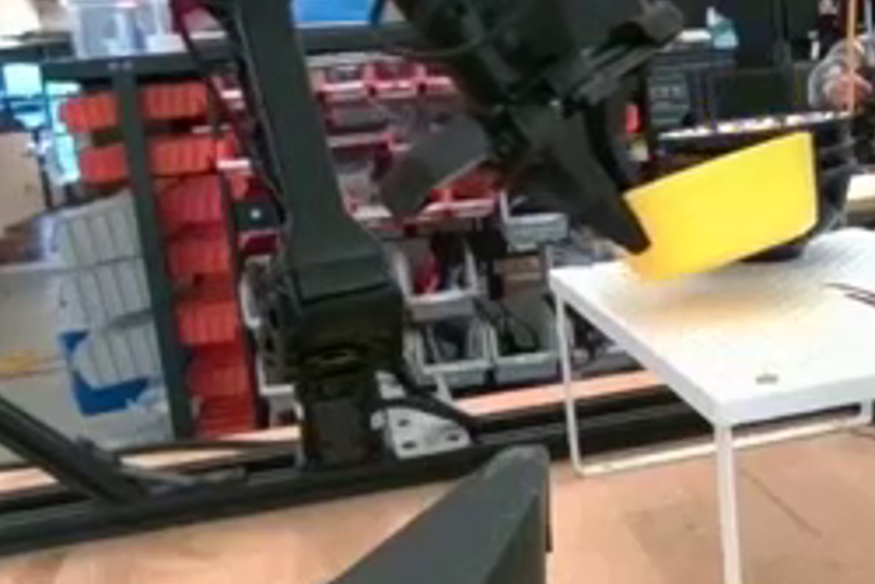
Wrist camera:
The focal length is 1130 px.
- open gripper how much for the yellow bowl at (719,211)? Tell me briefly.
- 1.9 inches wide.
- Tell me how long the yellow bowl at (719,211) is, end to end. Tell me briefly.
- 3.3 inches or so.
